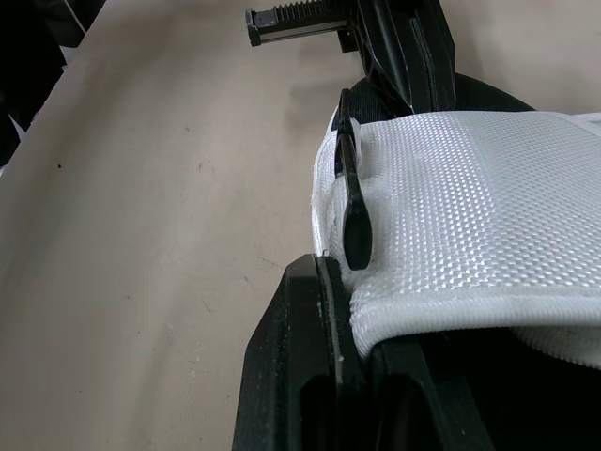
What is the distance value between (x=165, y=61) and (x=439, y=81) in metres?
0.154

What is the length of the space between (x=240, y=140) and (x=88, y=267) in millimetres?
81

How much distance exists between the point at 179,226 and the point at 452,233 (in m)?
0.105

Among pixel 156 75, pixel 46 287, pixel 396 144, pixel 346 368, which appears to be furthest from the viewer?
pixel 156 75

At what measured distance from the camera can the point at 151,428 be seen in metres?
0.103

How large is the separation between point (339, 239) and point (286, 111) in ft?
0.390

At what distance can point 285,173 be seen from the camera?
0.154m

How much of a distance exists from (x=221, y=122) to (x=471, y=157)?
0.399 ft

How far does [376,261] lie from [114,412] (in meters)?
0.092

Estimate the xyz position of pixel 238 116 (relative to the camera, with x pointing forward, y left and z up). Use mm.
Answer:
(175, 30, 53)

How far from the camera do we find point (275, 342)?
0.061 m

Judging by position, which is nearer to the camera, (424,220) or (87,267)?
(424,220)

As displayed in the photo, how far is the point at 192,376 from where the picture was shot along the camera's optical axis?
4.38 inches

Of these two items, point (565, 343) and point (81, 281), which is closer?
point (565, 343)

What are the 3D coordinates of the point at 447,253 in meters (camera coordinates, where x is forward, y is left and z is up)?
(0.066, -0.026, -0.005)

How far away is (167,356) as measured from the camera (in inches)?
4.51

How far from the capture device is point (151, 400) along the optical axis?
0.108 meters

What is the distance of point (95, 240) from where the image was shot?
0.461 feet

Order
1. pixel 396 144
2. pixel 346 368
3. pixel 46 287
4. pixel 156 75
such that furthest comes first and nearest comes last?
pixel 156 75
pixel 46 287
pixel 396 144
pixel 346 368

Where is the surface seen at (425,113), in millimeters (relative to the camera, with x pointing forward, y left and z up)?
(111, -38, 34)

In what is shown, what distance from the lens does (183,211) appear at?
146mm

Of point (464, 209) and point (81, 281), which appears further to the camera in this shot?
point (81, 281)

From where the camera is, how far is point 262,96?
181mm
